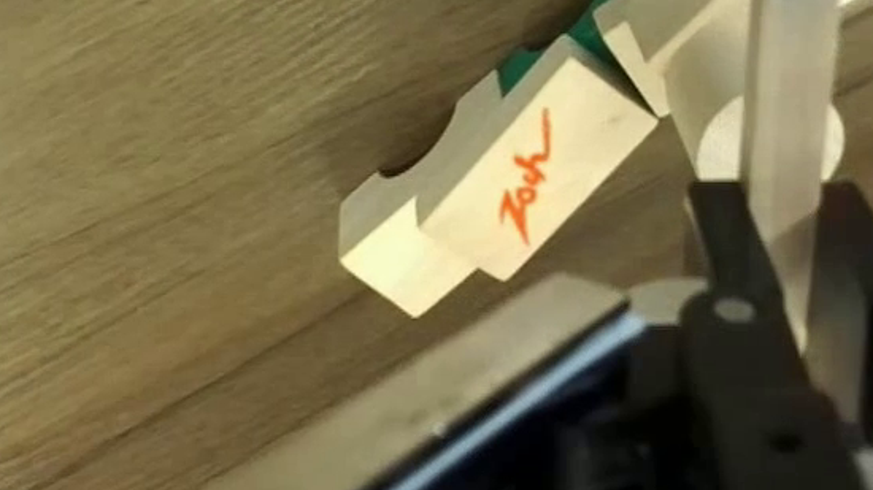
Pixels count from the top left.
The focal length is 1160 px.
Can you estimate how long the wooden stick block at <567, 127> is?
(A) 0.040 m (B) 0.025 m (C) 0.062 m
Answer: C
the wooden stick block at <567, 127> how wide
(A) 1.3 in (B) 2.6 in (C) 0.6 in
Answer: A
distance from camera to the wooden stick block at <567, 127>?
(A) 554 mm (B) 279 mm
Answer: B
